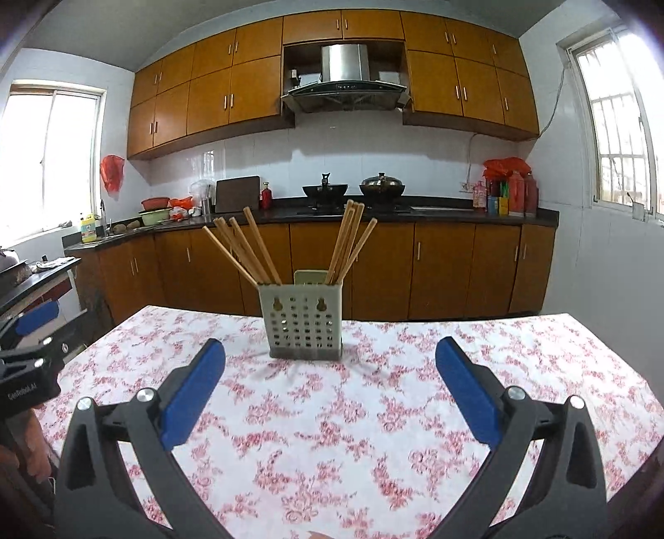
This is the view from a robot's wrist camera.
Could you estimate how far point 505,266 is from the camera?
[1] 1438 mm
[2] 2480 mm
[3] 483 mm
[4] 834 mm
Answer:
[1]
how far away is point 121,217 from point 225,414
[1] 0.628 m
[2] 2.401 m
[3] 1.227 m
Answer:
[2]
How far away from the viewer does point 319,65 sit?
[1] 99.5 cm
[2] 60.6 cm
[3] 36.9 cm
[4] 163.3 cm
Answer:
[4]
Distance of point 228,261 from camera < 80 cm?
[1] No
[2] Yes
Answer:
[1]
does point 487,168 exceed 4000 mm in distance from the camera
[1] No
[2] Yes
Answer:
[1]
